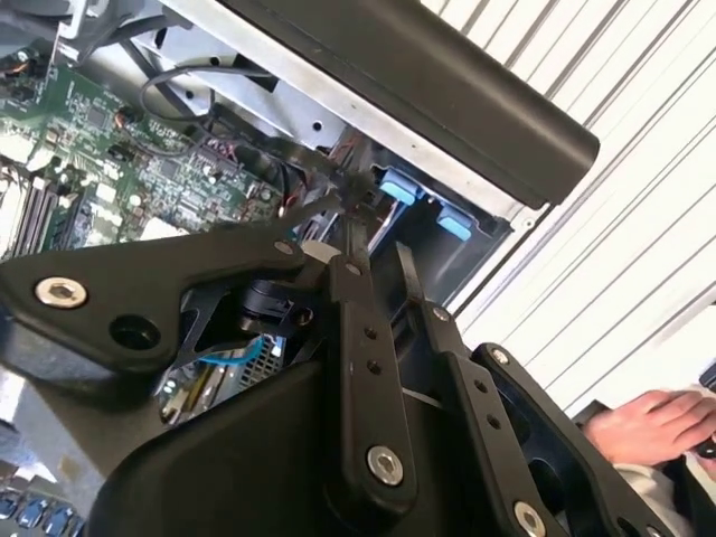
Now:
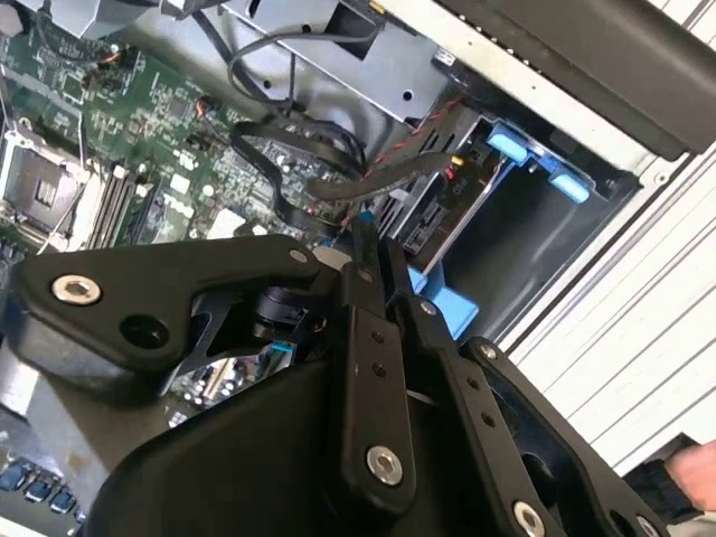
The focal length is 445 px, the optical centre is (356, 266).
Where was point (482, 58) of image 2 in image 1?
[365, 120]
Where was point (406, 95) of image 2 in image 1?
[316, 125]
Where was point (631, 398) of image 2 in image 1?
[544, 379]
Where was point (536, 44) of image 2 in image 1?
[410, 109]
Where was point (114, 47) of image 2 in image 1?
[22, 55]
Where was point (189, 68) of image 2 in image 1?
[105, 76]
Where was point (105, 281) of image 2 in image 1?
on the gripper
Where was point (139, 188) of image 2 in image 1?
[62, 200]
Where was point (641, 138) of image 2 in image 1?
[509, 190]
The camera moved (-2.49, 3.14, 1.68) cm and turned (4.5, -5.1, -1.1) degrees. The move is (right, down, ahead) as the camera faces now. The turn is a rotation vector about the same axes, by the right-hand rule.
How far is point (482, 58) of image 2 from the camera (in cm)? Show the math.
Same point in image 1: (365, 120)
Lens distortion: small
Corrected for the turn = (365, 120) rotated by (-4.5, 5.1, 1.1) degrees = (407, 158)
Disparity in y = 158 - 58 = 100 px
Pixels from centre = 158 - 266 = -108 px
Depth = (focal length * move down - pixels from centre * move ahead) / disparity = (445 * 3.14 - (-108) * 1.68) / 100 = (1397.3 - (-181.44)) / 100 = 1578.74 / 100 = 15.8 cm
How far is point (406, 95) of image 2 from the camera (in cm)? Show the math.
Same point in image 1: (316, 125)
Lens distortion: small
Corrected for the turn = (316, 125) rotated by (-4.5, 5.1, 1.1) degrees = (358, 163)
Disparity in y = 163 - 95 = 68 px
Pixels from centre = 163 - 266 = -103 px
Depth = (focal length * move down - pixels from centre * move ahead) / disparity = (445 * 3.14 - (-103) * 1.68) / 68 = (1397.3 - (-173.04)) / 68 = 1570.34 / 68 = 23.1 cm
